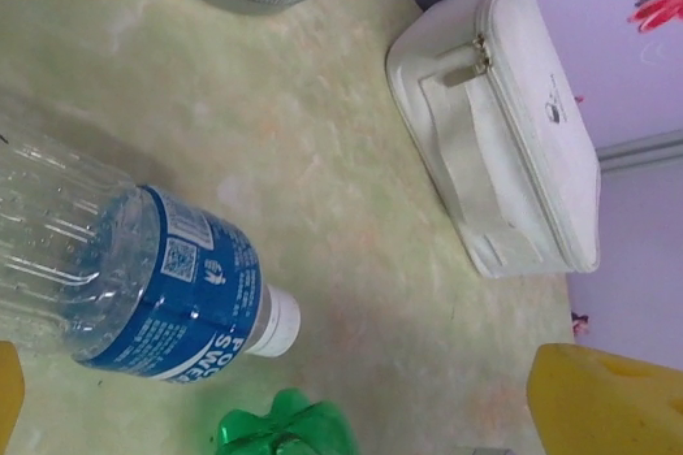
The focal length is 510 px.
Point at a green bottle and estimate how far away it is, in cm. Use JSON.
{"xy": [298, 447], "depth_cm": 20.2}
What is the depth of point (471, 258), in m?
0.476
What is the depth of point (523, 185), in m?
0.411
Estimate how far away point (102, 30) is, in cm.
23.4
